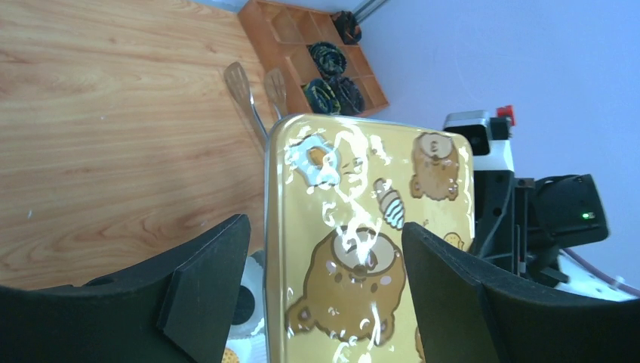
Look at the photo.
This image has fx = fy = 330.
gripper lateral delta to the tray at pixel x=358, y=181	Right: 0.020 m
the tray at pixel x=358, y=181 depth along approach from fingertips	0.045 m
